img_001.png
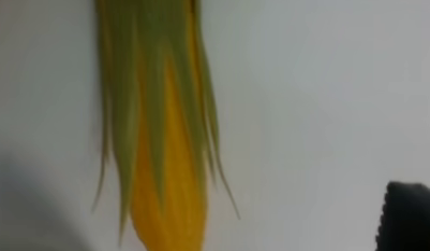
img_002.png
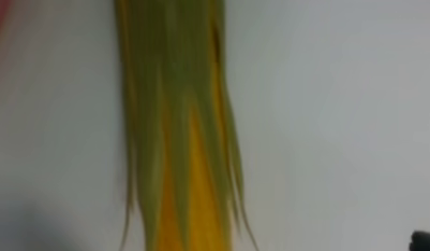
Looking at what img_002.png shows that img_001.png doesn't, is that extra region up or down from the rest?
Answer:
Up.
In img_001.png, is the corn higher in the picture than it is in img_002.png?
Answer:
Yes.
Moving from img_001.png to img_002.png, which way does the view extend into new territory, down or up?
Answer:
Up.
